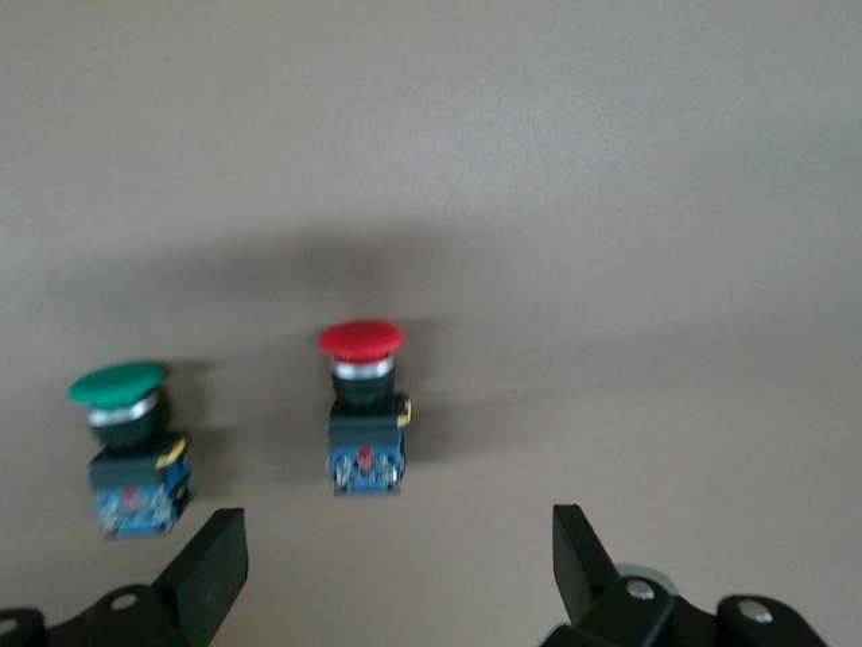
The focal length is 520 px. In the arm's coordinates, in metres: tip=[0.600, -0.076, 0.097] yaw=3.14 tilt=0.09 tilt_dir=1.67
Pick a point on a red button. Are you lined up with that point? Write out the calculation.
Red button: pixel (362, 406)
Going straight down, the gripper lands at: (407, 418)
Offset right in the image ≈ -0.021 m
Offset up in the image ≈ 0.005 m
Image right, in the arm's axes = (cos(yaw), sin(yaw)) = (cos(3.14), sin(3.14)) = (-1.000, 0.002)
Image up, in the arm's axes = (-sin(yaw), cos(yaw)) = (-0.002, -1.000)
Move = offset right × image right + offset up × image up = -0.021 × (-1.000, 0.002) + 0.005 × (-0.002, -1.000) = (0.021, -0.005) m
New position = tip + move = (0.600, -0.076) + (0.021, -0.005) = (0.621, -0.081) m
Distance to move = √(0.021² + (-0.005)²) = 0.022 m
Lined up (within 0.02 m)? 0.022 ≥ 0.02, so no
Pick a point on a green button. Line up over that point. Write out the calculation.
Green button: pixel (128, 440)
Going straight down, the gripper lands at: (407, 418)
Offset right in the image ≈ -0.131 m
Offset up in the image ≈ -0.008 m
Image right, in the arm's axes = (cos(yaw), sin(yaw)) = (cos(3.14), sin(3.14)) = (-1.000, 0.002)
Image up, in the arm's axes = (-sin(yaw), cos(yaw)) = (-0.002, -1.000)
Move = offset right × image right + offset up × image up = -0.131 × (-1.000, 0.002) + (-0.008) × (-0.002, -1.000) = (0.131, 0.008) m
New position = tip + move = (0.600, -0.076) + (0.131, 0.008) = (0.731, -0.068) m
Distance to move = √(0.131² + 0.008²) = 0.131 m
Lined up before the move (within 0.02 m)? 0.131 ≥ 0.02, so no
